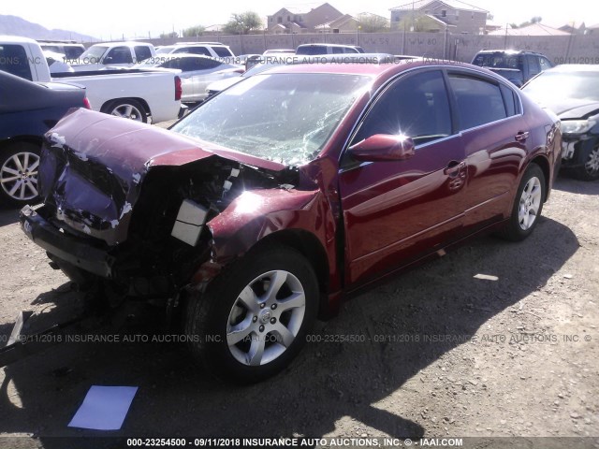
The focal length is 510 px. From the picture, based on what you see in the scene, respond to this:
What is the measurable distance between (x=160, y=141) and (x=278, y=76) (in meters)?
1.42

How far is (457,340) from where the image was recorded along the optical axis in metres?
3.38

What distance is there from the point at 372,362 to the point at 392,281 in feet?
2.85

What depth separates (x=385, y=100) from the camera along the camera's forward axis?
340 cm

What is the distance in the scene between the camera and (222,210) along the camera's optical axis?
2664mm

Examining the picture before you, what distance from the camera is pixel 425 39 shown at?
31203mm

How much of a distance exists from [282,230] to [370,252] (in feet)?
2.63

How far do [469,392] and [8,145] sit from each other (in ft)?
17.7

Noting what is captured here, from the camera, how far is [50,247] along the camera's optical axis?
294 cm

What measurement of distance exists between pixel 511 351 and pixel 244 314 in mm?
1759

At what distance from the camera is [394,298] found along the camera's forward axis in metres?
3.90

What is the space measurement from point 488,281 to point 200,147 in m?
2.70

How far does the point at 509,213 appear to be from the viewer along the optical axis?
4652mm

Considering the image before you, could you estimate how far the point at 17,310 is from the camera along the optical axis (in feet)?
11.9

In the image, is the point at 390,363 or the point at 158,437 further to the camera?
the point at 390,363

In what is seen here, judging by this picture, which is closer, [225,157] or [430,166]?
[225,157]

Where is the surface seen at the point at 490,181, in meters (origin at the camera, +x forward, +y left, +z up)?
(4.17, -1.56, 0.36)

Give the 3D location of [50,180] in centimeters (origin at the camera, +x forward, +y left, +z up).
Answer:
(326, 159, 28)

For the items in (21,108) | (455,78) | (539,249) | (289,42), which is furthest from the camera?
(289,42)

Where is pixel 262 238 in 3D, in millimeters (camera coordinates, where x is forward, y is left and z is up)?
(2580, 187, -69)

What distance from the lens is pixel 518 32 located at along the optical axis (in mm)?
42188

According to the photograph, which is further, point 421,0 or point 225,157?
point 421,0

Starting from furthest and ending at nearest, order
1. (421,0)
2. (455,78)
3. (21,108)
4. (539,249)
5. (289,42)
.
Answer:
(421,0) > (289,42) > (21,108) > (539,249) > (455,78)
